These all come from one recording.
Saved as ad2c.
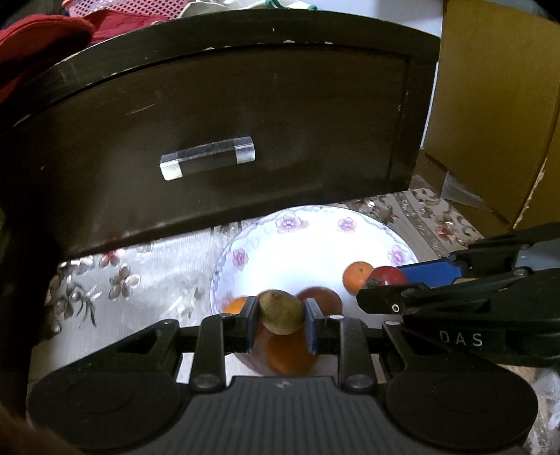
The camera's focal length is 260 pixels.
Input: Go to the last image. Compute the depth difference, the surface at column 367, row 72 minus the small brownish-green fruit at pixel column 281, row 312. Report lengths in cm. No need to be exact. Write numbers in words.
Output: eight centimetres
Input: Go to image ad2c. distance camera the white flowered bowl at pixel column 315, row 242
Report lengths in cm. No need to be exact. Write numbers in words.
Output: twenty-six centimetres
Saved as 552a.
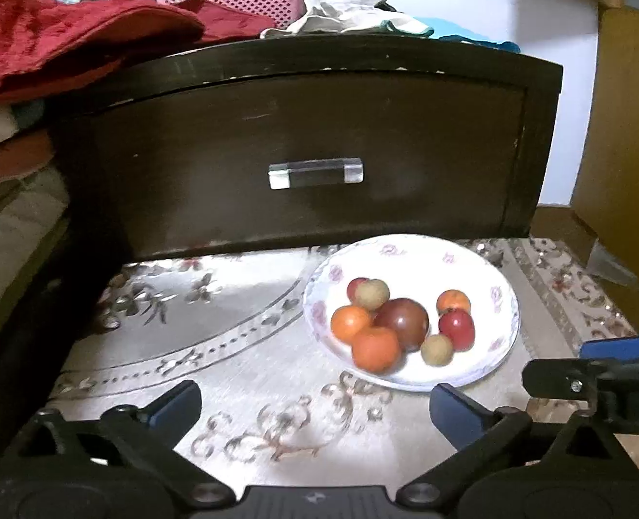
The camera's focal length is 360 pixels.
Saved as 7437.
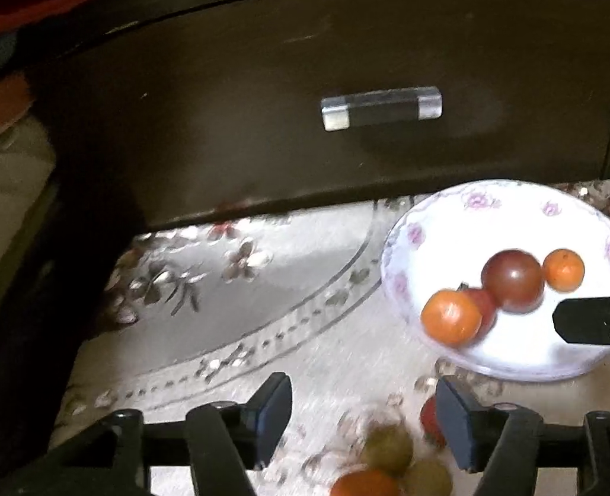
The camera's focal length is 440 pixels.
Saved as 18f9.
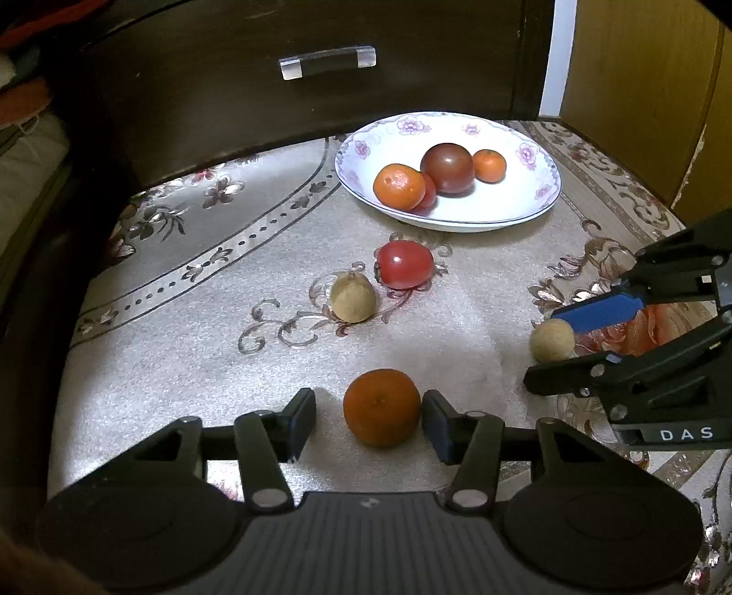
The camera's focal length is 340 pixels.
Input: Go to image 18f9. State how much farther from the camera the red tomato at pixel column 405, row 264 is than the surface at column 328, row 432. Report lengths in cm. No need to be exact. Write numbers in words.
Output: three centimetres
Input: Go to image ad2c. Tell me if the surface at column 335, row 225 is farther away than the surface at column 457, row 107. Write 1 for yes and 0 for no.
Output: 0
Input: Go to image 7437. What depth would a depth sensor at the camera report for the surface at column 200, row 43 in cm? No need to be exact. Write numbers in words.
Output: twenty-nine centimetres
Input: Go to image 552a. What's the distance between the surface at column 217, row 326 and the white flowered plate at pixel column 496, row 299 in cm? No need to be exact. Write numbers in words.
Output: twenty-five centimetres
